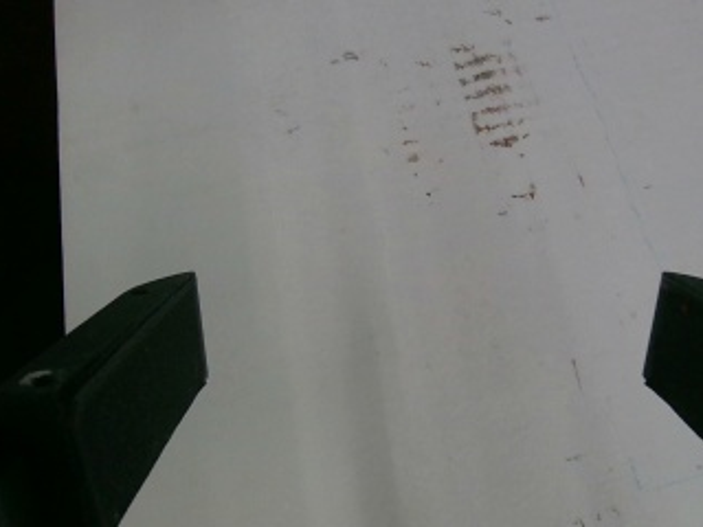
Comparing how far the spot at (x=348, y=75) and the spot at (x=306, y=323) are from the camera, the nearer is the spot at (x=306, y=323).
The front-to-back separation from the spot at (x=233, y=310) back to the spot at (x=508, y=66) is 4.2 cm.
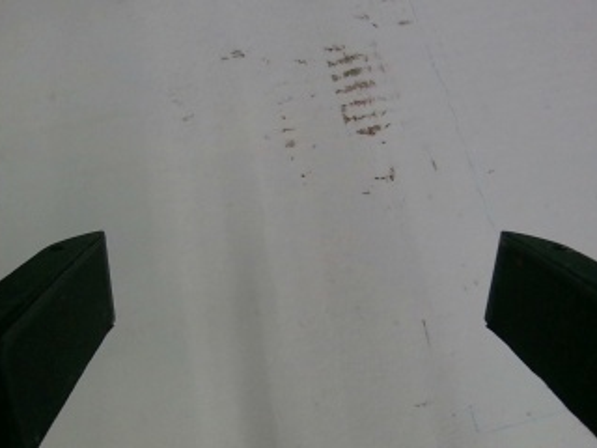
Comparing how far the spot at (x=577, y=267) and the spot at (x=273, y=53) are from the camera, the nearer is the spot at (x=577, y=267).
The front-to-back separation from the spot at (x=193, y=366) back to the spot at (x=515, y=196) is 5.9 cm.
